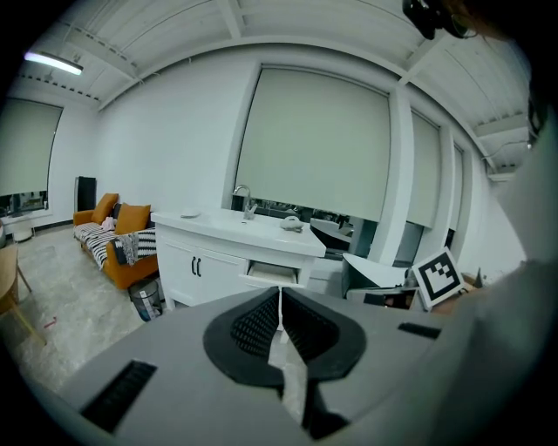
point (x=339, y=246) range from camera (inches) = 74.4
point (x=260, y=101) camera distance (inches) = 43.3
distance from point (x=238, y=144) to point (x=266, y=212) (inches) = 29.5
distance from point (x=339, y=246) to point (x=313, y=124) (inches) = 65.8
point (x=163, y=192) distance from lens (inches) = 44.3
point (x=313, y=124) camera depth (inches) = 44.0
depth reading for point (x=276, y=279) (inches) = 27.5
